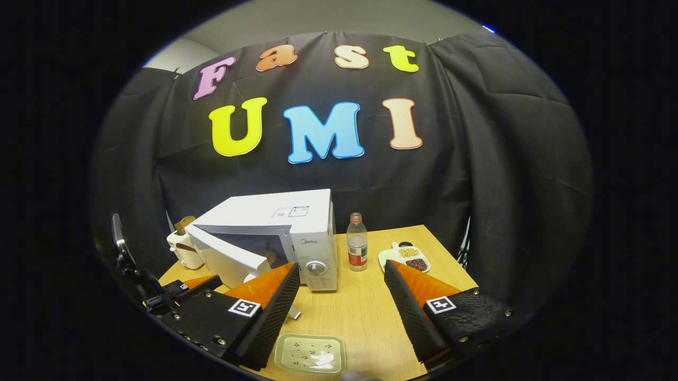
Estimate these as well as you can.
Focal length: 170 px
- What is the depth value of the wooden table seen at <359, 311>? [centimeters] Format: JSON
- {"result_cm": 32}
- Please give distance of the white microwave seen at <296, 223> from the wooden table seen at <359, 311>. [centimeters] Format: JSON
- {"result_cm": 29}
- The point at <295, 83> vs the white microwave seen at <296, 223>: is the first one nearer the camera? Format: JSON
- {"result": false}
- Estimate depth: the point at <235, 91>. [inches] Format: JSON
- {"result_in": 23}
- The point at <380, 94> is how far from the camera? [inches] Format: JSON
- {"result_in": 26}
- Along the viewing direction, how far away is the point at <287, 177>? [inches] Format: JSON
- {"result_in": 28}
